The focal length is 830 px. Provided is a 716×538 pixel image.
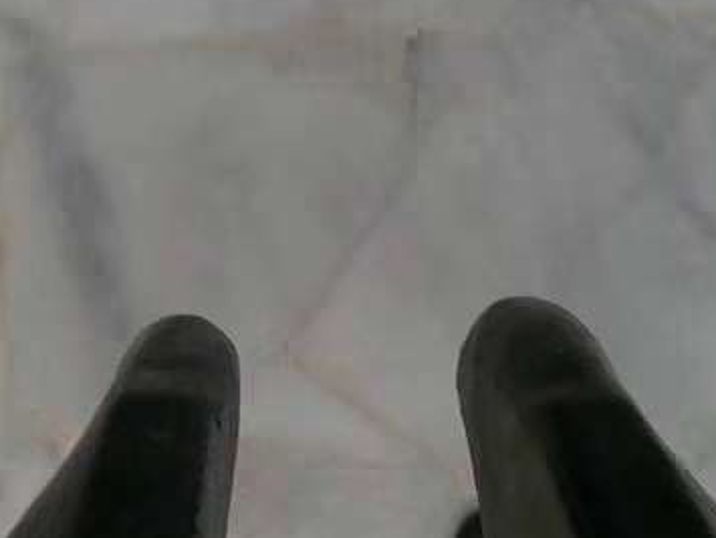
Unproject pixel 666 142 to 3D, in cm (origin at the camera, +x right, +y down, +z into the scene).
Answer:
(23.6, -9.6, 65.3)

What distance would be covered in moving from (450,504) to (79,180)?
0.398m

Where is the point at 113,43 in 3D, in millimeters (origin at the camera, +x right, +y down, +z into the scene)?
(-202, -186, 674)

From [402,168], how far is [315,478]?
25.5cm

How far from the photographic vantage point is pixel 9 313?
2.184 feet

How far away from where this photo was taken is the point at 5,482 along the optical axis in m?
0.655

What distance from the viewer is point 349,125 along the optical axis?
0.660 meters

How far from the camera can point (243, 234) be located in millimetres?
657

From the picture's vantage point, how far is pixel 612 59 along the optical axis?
2.161 ft

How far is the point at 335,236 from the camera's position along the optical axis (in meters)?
0.655

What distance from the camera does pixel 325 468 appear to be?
64.1 centimetres

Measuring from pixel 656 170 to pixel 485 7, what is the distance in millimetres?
184

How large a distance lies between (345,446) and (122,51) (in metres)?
0.371

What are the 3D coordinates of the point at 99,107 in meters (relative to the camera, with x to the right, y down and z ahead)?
(-0.214, -0.133, 0.671)

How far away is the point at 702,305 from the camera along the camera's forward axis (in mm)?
642

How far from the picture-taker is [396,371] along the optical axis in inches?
25.42

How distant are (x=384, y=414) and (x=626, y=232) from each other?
233 millimetres

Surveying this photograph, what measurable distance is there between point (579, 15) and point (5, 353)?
1.768ft
